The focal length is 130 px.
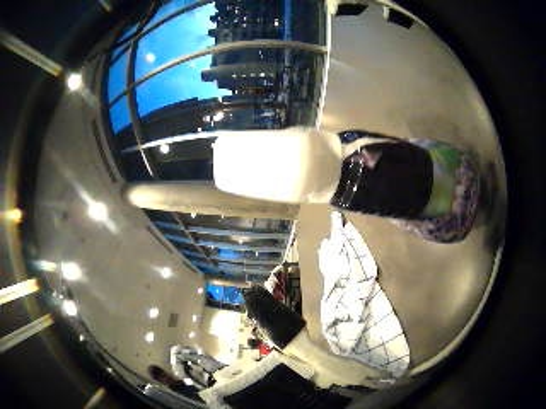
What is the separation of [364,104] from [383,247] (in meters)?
0.364

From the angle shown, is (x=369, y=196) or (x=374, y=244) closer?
(x=369, y=196)

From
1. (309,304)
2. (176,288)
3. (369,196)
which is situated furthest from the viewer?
(176,288)

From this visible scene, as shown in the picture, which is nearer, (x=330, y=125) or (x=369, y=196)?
(x=369, y=196)

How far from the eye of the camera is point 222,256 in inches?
191.04

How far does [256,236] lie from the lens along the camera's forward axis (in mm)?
3630

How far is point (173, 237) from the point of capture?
3.905m

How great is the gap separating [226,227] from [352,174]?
3985 mm

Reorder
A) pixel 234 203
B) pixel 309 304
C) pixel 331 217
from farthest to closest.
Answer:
pixel 234 203 > pixel 309 304 > pixel 331 217

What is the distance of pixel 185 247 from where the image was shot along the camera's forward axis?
14.934 feet

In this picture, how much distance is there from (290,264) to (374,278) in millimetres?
1667

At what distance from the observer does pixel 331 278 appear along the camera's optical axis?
1.103 ft

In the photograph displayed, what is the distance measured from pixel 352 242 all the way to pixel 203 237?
4.771 meters

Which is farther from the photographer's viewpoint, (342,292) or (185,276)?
(185,276)

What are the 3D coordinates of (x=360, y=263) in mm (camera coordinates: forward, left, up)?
(245, -206, -146)

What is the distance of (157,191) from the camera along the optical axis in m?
1.782

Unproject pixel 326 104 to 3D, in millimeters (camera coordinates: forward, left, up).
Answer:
(478, -248, 441)

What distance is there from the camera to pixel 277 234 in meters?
3.640

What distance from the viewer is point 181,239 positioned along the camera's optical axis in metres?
3.931

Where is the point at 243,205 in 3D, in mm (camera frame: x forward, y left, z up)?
(1845, 424, -66)

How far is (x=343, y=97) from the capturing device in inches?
13.40

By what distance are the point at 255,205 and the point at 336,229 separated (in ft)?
5.038

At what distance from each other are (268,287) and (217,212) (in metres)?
1.376
